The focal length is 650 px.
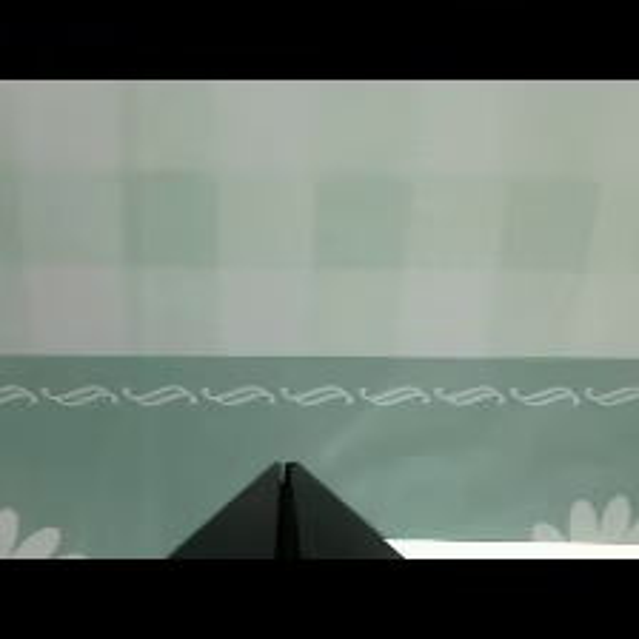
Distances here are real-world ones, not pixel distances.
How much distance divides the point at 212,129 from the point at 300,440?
14.8cm

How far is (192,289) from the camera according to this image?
29.3 cm

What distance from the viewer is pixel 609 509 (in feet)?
1.11

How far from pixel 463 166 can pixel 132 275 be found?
0.502 feet

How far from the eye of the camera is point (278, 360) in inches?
11.97

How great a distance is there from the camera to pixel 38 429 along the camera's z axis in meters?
0.30

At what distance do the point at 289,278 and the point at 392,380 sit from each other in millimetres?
69

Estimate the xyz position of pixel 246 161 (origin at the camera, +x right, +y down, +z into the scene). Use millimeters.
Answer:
(-13, -84, 282)

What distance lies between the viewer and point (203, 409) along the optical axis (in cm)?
30.9

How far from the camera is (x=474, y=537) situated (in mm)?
338

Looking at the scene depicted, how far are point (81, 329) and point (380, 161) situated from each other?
152 mm

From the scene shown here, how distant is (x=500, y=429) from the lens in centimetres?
32.0

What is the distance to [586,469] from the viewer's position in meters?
0.33

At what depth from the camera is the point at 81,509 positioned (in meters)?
0.32

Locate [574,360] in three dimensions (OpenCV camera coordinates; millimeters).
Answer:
(141, 3, 312)

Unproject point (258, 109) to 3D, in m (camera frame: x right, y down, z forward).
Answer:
(-0.008, -0.104, 0.277)

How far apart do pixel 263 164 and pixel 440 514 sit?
193 millimetres

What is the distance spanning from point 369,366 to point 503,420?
73mm
